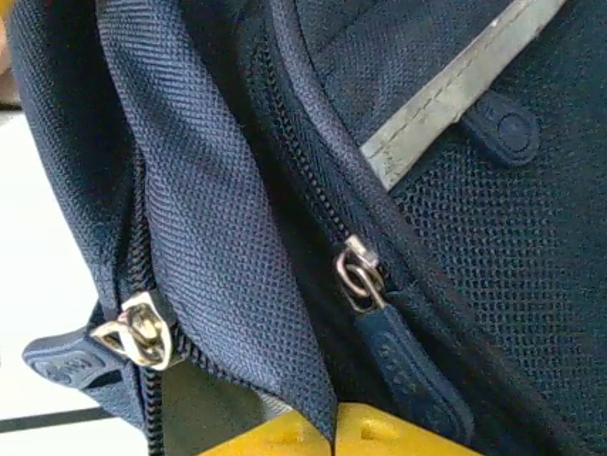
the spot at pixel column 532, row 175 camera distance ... 0.124 m
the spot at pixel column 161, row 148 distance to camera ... 0.090 m
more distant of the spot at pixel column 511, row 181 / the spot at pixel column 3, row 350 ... the spot at pixel column 3, row 350
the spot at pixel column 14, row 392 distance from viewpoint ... 0.164 m
